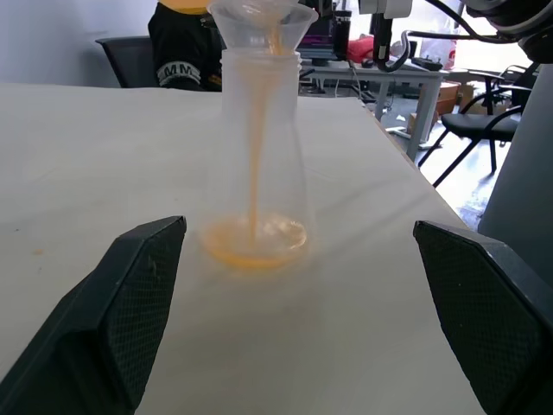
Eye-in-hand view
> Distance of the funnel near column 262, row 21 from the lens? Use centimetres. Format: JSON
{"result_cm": 16.3}
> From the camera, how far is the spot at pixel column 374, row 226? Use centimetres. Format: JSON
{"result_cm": 29.1}
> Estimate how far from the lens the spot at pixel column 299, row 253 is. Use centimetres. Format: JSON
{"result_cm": 25.0}
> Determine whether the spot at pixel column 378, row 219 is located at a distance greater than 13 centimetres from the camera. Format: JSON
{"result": true}
